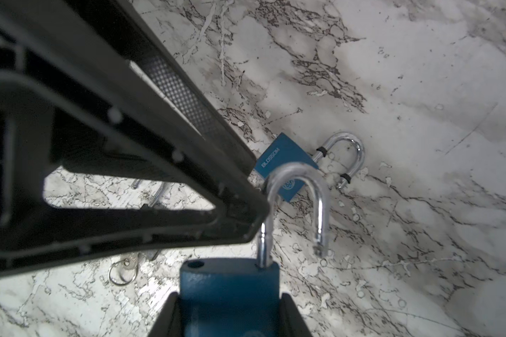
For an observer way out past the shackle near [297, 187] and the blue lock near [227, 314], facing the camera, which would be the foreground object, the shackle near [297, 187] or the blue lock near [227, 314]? the shackle
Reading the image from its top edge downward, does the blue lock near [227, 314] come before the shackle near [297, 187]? no
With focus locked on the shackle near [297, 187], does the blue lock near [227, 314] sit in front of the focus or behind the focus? in front of the focus
